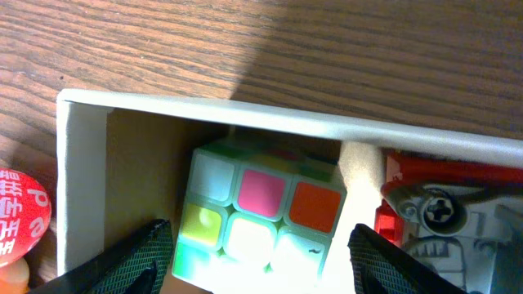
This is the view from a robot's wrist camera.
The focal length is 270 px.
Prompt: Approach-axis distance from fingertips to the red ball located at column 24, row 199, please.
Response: Roughly 2.3 inches ahead of the tips.

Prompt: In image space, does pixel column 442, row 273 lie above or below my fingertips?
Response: In the picture, pixel column 442, row 273 is below the fingertips.

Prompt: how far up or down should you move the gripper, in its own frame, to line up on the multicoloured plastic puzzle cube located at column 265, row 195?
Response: Roughly 0.7 inches up.

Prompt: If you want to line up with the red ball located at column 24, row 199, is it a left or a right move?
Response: Left, as far as I can tell.

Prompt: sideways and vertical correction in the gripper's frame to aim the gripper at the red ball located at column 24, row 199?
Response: Move 5.6 inches left and 1.0 inches down.

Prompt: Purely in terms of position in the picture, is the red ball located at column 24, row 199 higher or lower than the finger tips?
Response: In the picture, the red ball located at column 24, row 199 appears higher than the finger tips.

